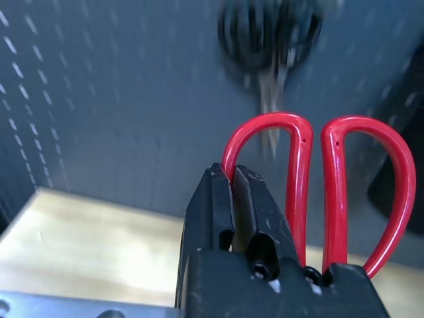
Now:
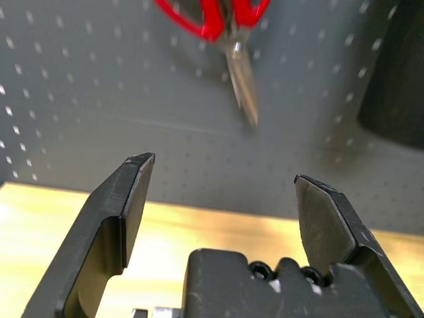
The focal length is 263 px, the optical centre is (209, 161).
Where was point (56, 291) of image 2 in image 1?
on the gripper
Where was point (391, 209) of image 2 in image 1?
hidden
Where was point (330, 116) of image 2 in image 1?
[349, 172]
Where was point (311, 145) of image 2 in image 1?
hidden
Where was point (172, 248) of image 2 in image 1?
hidden
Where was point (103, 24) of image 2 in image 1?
[167, 84]
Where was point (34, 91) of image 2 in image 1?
[92, 126]
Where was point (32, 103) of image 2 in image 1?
[88, 136]
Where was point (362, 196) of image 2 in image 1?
[364, 234]
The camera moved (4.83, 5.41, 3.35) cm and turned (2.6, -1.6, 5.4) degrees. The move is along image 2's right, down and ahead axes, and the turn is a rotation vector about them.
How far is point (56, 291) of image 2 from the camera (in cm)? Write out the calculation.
Match in image 1: it moves with the camera, so can't triangulate
Depth by eye ~ 5.8 cm
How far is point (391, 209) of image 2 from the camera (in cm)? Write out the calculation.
Match in image 1: hidden, so can't triangulate
Depth by eye ~ 32.9 cm
